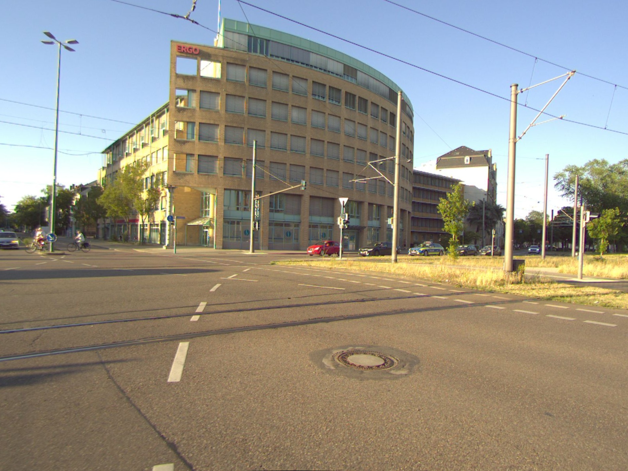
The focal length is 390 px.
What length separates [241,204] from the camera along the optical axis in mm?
47081

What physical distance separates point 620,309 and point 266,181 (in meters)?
40.0

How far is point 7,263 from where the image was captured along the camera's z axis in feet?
51.6

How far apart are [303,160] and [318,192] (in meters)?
4.72

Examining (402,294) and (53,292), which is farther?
(402,294)

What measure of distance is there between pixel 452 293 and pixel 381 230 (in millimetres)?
49843

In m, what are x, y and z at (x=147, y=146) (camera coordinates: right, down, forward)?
(-26.59, -13.58, 60.69)

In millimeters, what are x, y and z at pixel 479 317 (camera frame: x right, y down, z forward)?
(3158, 1515, 7545)

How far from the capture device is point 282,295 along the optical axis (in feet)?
30.6

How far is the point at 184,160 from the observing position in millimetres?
43290

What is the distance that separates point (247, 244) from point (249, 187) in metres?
6.60

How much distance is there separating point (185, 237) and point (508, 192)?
46.1m

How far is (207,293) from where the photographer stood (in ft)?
29.2

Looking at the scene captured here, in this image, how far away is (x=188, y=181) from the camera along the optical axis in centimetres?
4307

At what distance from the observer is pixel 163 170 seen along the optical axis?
167 feet

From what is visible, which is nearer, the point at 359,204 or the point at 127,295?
the point at 127,295

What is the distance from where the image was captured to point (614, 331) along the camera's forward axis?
6.75 meters

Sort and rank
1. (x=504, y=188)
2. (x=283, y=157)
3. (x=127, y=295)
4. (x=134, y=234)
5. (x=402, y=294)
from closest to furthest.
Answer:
(x=127, y=295)
(x=402, y=294)
(x=504, y=188)
(x=283, y=157)
(x=134, y=234)

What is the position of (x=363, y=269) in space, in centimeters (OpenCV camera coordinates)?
(208, 137, 1657)

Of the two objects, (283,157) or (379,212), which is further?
(379,212)

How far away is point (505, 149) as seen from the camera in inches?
592

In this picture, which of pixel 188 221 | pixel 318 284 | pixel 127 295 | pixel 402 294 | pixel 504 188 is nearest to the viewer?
pixel 127 295

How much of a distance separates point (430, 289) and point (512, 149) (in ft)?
24.3
